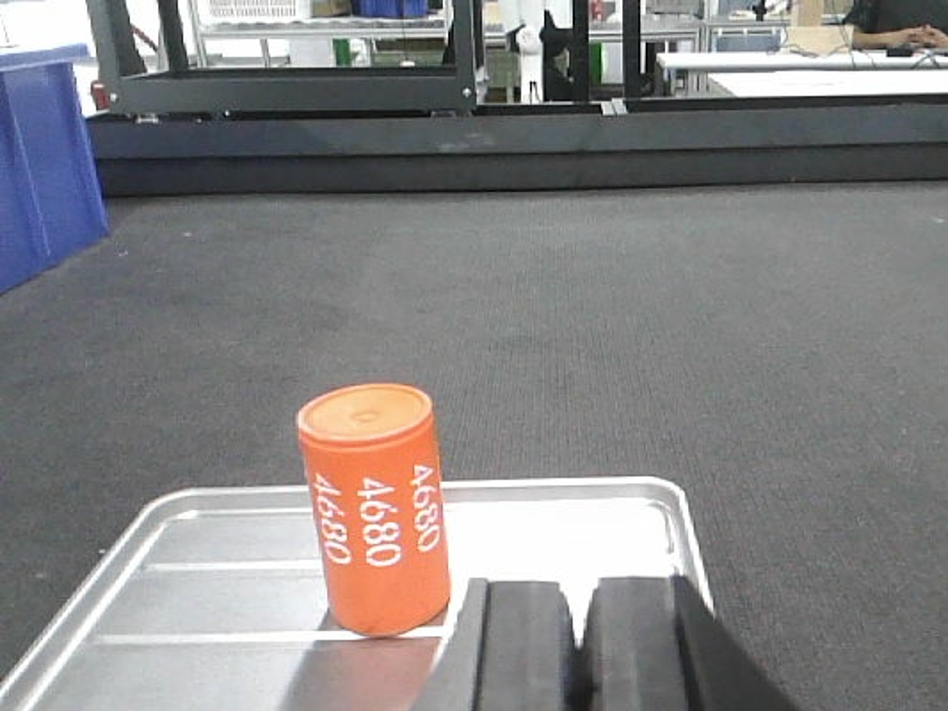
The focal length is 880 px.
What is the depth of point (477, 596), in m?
0.11
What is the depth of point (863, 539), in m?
0.36
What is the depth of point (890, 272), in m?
0.67
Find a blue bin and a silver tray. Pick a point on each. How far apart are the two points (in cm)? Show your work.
Blue bin: at (54, 214), depth ≈ 73.9 cm
Silver tray: at (200, 635), depth ≈ 32.0 cm
Difference across the image ≈ 37.9 cm
Depth difference = 73.9 − 32.0 = 41.9 cm
Distance = √(difference across the image² + depth difference²) = √(37.9² + 41.9²) = 56.5 cm
